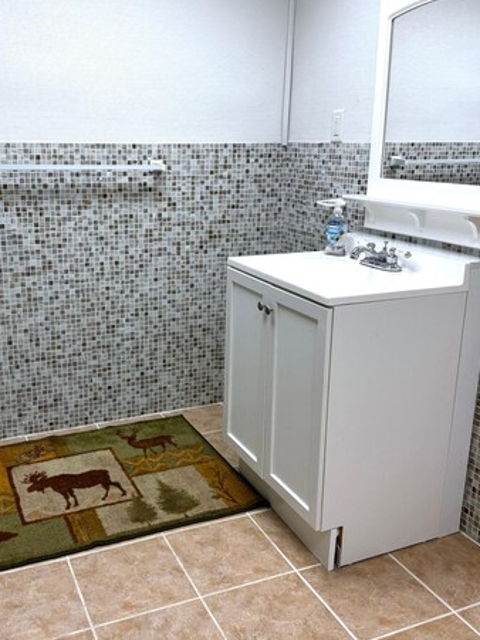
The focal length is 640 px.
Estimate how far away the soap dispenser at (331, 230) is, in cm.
251.6
